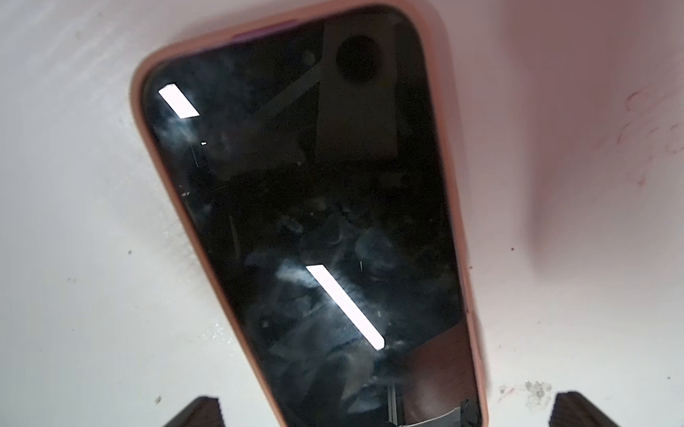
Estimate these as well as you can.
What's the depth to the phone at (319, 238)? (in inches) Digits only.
4.1
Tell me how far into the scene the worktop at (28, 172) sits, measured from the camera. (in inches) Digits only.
4.2
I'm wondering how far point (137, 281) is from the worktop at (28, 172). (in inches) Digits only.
1.5
